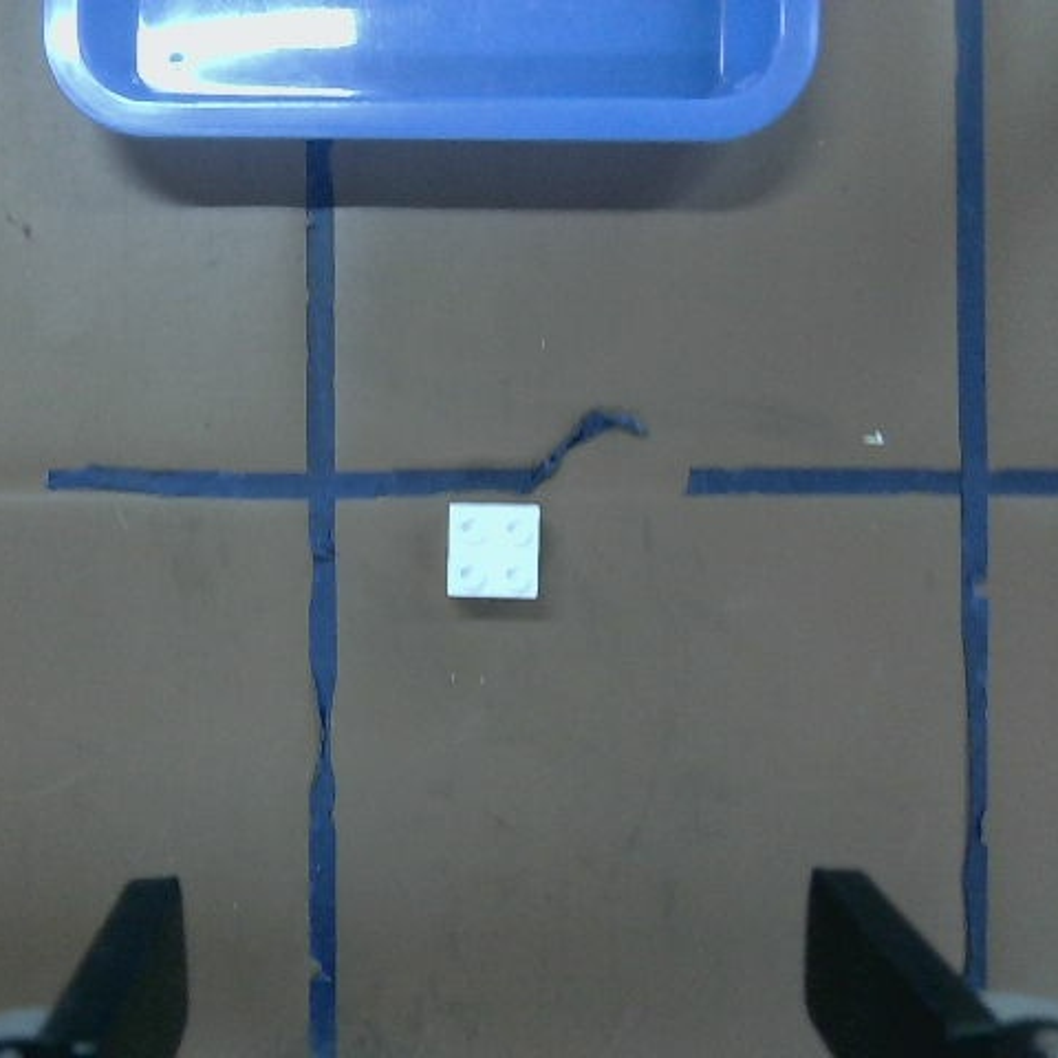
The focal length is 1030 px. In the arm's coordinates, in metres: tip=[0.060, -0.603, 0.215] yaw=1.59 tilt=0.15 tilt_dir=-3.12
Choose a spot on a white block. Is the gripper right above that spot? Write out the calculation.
White block: at (494, 538)
Where the gripper would land: (451, 711)
Gap right in the picture ≈ 0.016 m
Gap up in the picture ≈ 0.062 m
Picture right, in the arm's axes = (cos(yaw), sin(yaw)) = (cos(1.59), sin(1.59)) = (-0.019, 1.000)
Picture up, in the arm's axes = (-sin(yaw), cos(yaw)) = (-1.000, -0.019)
Move = gap right × picture right + gap up × picture up = 0.016 × (-0.019, 1.000) + 0.062 × (-1.000, -0.019) = (-0.062, 0.015) m
Goal = tip + move = (0.060, -0.603) + (-0.062, 0.015) = (-0.002, -0.588) m
Length of the move = √((-0.062)² + 0.015²) = 0.064 m
Lined up (within 0.02 m)? 0.064 ≥ 0.02, so no
